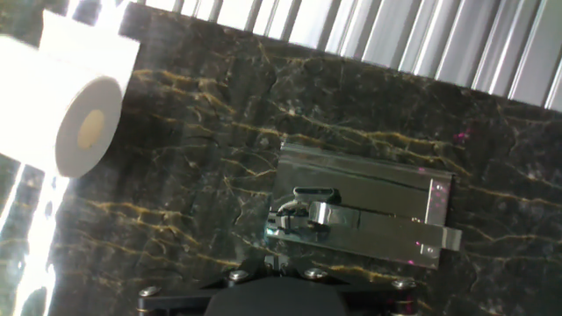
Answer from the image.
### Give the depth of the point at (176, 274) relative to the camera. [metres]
Depth: 0.417 m.

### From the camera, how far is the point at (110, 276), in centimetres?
Estimated at 41.9 cm.

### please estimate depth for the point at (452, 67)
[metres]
Roughly 0.407 m.

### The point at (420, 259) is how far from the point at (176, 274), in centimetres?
Around 25.1 cm, point to point.

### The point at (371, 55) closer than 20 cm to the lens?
No

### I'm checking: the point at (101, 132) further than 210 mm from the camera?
Yes

